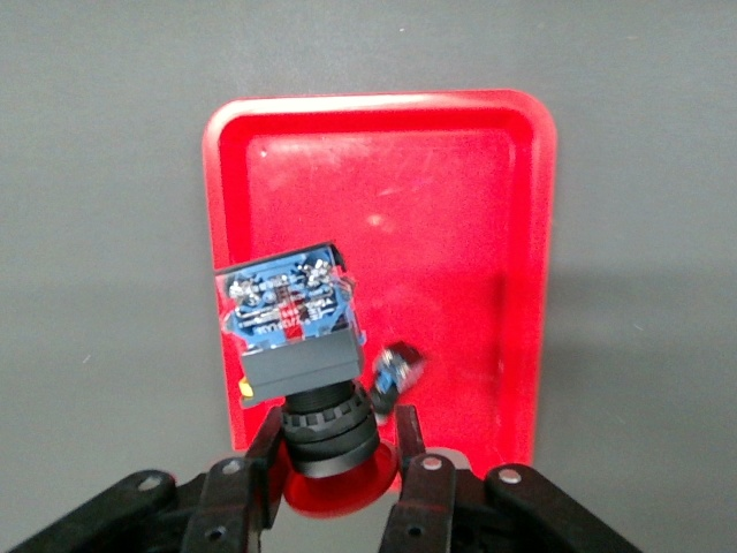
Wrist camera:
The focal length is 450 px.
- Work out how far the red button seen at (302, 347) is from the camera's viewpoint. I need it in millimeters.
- Depth: 125mm.
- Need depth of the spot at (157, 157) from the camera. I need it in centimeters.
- Somewhere near 37.8cm.
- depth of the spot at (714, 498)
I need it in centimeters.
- I'd say 39.1cm.
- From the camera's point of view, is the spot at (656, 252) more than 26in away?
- nope
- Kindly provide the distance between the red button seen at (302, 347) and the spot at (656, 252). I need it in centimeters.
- They're about 33.6cm apart.
